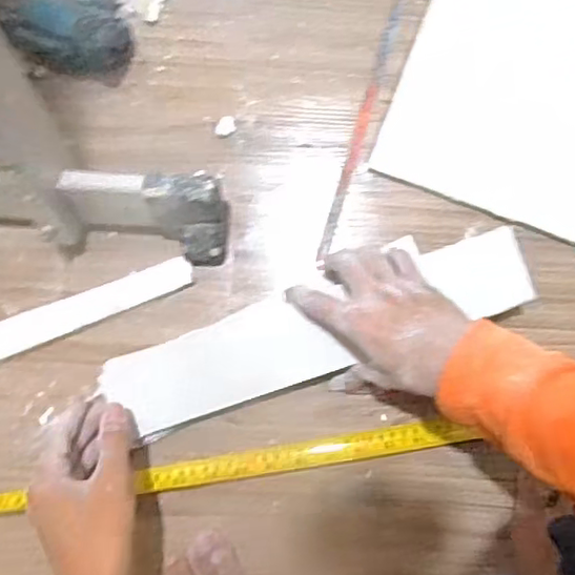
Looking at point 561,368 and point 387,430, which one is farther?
point 387,430

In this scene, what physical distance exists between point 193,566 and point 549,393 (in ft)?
1.075

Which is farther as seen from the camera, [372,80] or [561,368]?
[372,80]

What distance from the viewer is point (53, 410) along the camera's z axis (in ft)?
1.918

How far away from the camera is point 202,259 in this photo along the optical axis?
571mm

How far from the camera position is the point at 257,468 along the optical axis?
551 millimetres

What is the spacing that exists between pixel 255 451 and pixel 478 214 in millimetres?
288

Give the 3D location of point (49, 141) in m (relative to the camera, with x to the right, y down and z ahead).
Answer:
(-0.178, -0.111, 0.500)

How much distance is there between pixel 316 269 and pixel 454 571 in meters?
0.285

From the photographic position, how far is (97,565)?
1.450 feet

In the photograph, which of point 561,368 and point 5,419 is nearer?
point 561,368

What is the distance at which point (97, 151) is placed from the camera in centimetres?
59.6

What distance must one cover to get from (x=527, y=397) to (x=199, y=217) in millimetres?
298

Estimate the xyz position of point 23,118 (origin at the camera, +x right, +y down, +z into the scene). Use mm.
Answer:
(-181, -118, 457)

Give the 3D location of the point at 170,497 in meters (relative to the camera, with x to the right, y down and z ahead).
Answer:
(-0.097, 0.177, 0.568)

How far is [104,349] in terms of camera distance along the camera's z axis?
57.2cm

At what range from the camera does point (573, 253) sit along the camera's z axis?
564mm

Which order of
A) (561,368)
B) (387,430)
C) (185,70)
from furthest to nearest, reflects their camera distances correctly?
(185,70)
(387,430)
(561,368)

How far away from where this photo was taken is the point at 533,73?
0.578 metres

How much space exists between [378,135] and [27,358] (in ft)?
1.209

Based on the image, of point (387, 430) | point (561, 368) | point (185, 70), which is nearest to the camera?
point (561, 368)

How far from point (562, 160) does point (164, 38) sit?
1.302 feet

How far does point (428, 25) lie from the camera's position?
0.587 meters
